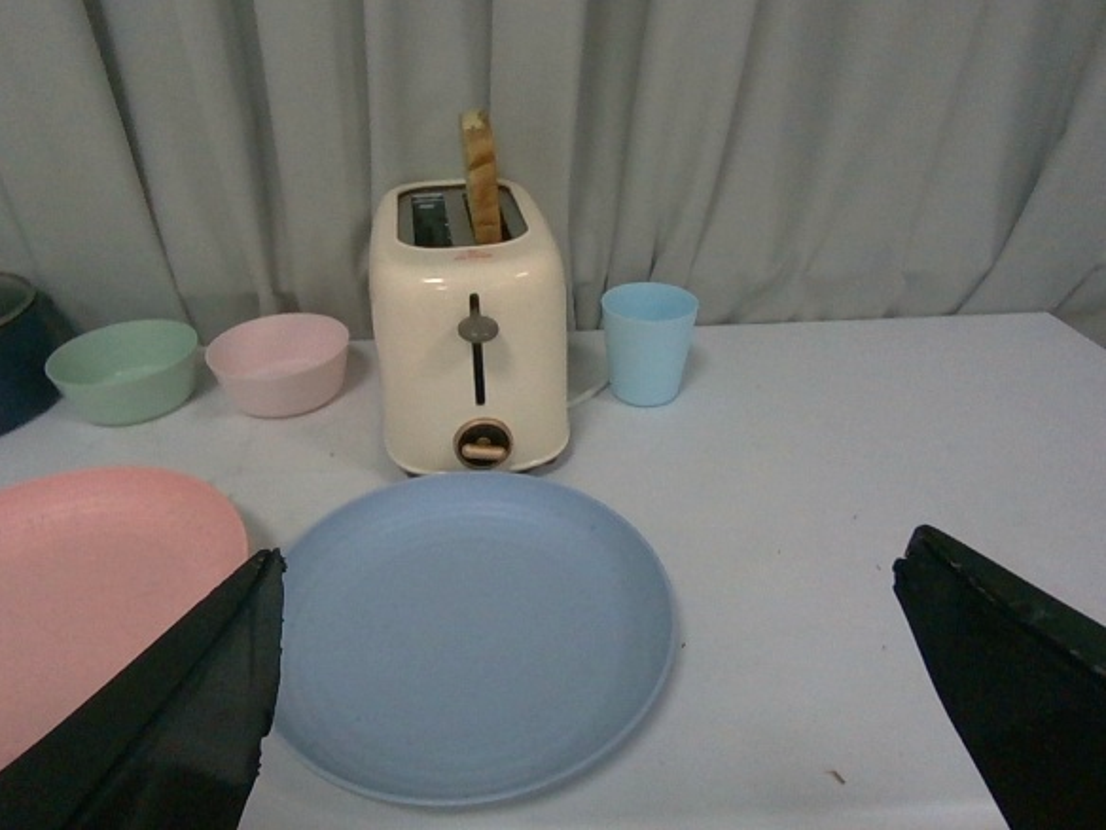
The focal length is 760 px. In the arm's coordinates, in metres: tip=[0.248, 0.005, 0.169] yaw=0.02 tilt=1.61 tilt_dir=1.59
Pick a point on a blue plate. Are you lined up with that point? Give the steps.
Blue plate: at (472, 631)
Spot straight below the gripper: below the image
Error right in the image ≈ -0.032 m
Error up in the image ≈ 0.226 m
Image right, in the arm's axes = (cos(yaw), sin(yaw)) = (cos(0.02), sin(0.02)) = (1.000, 0.020)
Image up, in the arm's axes = (-sin(yaw), cos(yaw)) = (-0.020, 1.000)
Move = error right × image right + error up × image up = -0.032 × (1.000, 0.020) + 0.226 × (-0.020, 1.000) = (-0.037, 0.225) m
Goal = tip + move = (0.248, 0.005) + (-0.037, 0.225) = (0.211, 0.230) m
Length of the move = √((-0.037)² + 0.225²) = 0.228 m
Lined up (within 0.02 m)? 0.228 ≥ 0.02, so no
